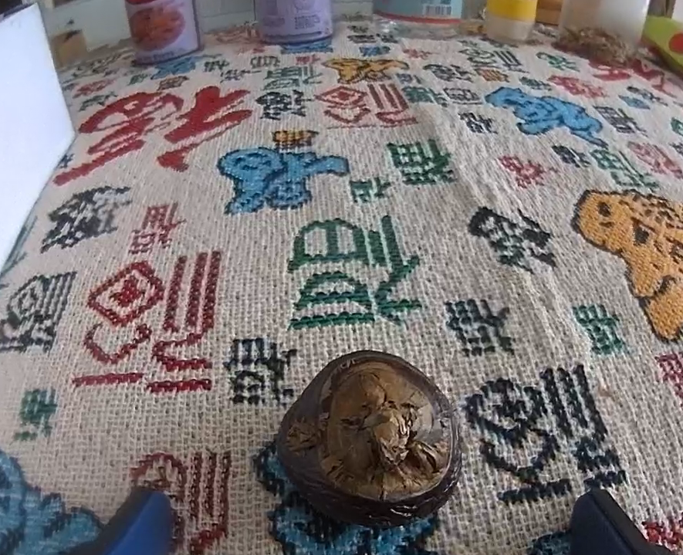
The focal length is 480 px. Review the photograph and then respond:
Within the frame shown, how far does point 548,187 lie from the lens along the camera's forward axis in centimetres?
20.6

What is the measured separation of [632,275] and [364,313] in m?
0.107

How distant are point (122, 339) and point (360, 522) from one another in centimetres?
10.1

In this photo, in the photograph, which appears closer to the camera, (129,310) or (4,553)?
(4,553)

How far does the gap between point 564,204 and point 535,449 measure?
0.405 ft

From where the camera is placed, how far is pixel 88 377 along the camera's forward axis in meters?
0.138

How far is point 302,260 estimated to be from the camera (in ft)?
0.563

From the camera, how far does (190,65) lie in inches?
13.74

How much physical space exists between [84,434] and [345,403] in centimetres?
8.3

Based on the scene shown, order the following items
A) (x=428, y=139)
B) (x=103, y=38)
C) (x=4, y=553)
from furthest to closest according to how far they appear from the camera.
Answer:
(x=103, y=38), (x=428, y=139), (x=4, y=553)

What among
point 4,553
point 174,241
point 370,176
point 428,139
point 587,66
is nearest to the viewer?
point 4,553

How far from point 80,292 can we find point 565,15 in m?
0.469

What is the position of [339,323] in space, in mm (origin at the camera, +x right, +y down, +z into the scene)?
(-1, 14, 149)

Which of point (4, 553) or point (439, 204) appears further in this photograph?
point (439, 204)

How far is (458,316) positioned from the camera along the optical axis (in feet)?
0.494

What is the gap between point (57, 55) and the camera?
203.0cm

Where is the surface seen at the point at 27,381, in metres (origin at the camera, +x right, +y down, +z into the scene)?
(-0.110, 0.031, 0.137)

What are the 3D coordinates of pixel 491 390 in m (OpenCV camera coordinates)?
(0.043, 0.032, 0.129)

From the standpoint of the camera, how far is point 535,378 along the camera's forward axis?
0.130 m

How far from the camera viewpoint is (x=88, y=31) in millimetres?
2233

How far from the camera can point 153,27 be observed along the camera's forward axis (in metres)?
0.347

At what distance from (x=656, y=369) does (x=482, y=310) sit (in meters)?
0.064

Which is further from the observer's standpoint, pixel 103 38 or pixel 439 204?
pixel 103 38
